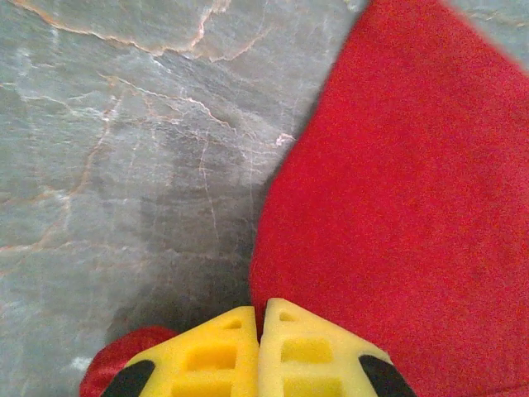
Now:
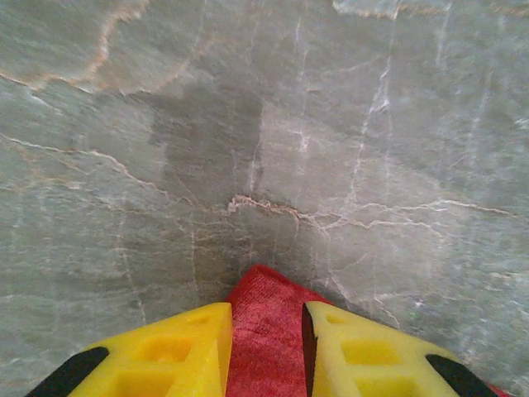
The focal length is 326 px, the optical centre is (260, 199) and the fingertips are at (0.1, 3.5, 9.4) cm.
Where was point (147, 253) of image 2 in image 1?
[220, 172]
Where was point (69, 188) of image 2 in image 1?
[171, 123]
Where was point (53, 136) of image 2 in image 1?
[164, 87]
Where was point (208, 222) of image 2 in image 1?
[262, 152]
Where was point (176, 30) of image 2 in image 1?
[247, 20]
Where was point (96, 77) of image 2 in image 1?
[195, 49]
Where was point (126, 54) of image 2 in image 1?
[215, 34]
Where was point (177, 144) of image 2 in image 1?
[244, 95]
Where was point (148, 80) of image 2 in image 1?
[228, 52]
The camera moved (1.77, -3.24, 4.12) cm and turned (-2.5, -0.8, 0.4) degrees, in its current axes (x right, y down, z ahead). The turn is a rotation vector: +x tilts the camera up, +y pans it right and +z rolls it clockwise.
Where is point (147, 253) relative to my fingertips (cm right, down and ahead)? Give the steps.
Same point in image 1: (220, 172)
Lens distortion: small
With the camera's turn undone = (220, 172) rotated by (2.5, 0.8, -0.4) degrees = (224, 158)
Parallax in y = 158 − 253 = -95 px
Pixels from centre = 158 − 199 = -41 px
Depth = (focal length × move down − pixels from centre × move ahead) / parallax = (326 × (-3.24) − (-41) × 4.12) / (-95) = (-1056.24 − (-168.92)) / (-95) = -887.32 / (-95) = 9.3 cm
Right of the camera = (x − centre x) × depth / focal length = (147 − 260) × 9.3 / 326 = -3.2 cm
Down from the camera = (y − centre y) × depth / focal length = (253 − 199) × 9.3 / 326 = 1.5 cm
From the fingertips = (right, down, depth) − fingertips = (-3.2, 1.5, 9.3) − (0.1, 3.5, 9.4) = (-3.3, -2.0, -0.1) cm
If I closed now, would that point be between the fingertips? maybe
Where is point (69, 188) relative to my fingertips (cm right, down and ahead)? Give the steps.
Same point in image 1: (171, 123)
Lens distortion: small
With the camera's turn undone = (171, 123) rotated by (2.5, 0.8, -0.4) degrees = (174, 109)
Parallax in x = 174 − 69 = 105 px
Pixels from centre = 174 − 260 = -86 px
Depth = (focal length × move right − pixels from centre × move ahead) / parallax = (326 × 1.77 − (-86) × 4.12) / 105 = (577.02 − (-354.32)) / 105 = 931.34 / 105 = 8.9 cm
Right of the camera = (x − centre x) × depth / focal length = (69 − 260) × 8.9 / 326 = -5.2 cm
Down from the camera = (y − centre y) × depth / focal length = (188 − 199) × 8.9 / 326 = -0.3 cm
From the fingertips = (right, down, depth) − fingertips = (-5.2, -0.3, 8.9) − (0.1, 3.5, 9.4) = (-5.3, -3.8, -0.5) cm
If I closed now, would that point be between the fingertips? no
